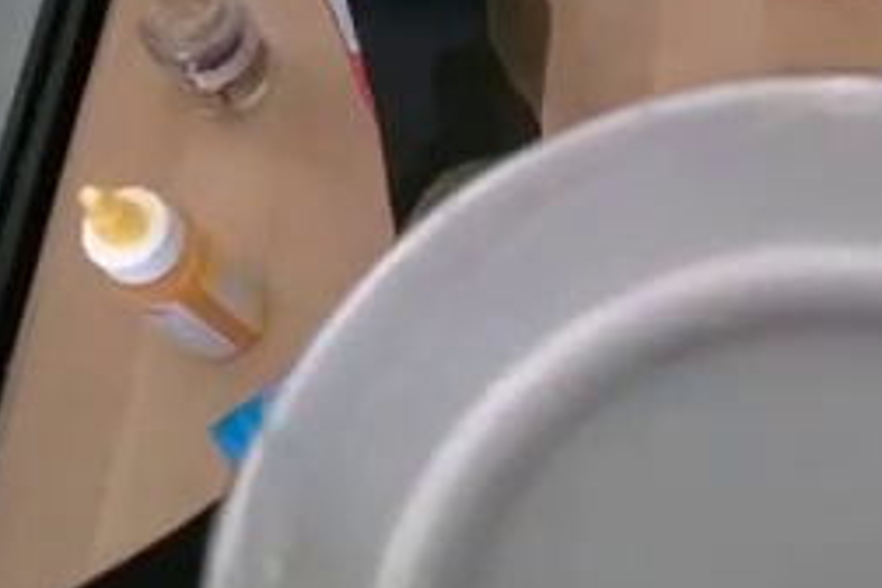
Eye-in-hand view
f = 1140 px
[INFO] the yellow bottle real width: 29 millimetres.
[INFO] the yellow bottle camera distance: 372 millimetres.
